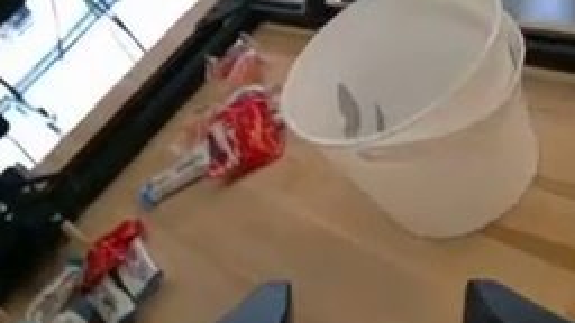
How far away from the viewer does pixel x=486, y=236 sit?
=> about 455 mm
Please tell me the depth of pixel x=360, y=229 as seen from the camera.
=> about 523 mm
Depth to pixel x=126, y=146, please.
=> about 791 mm
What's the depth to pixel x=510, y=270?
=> about 427 mm
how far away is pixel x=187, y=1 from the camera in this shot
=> about 3424 mm
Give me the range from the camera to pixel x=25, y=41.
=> about 3556 mm
